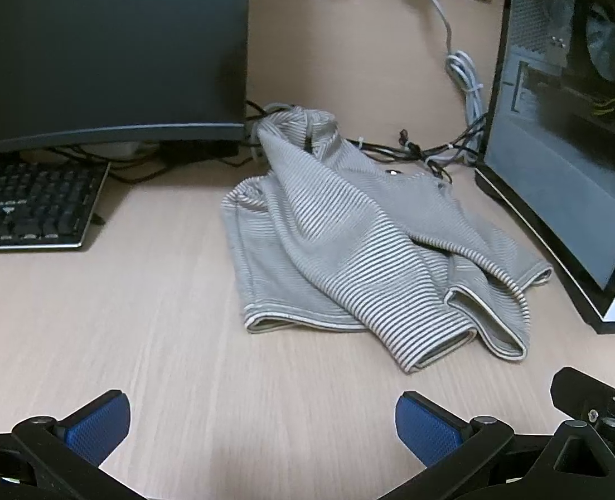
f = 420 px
> At what distance from the camera does the spot at pixel 530,342 appear?
Approx. 32.3 cm.
> At what distance from the camera does the spot at pixel 253,448 appear?
Approx. 23.3 cm.
> At what distance from the camera does the spot at pixel 421,421 appear?
Approx. 12.2 cm.
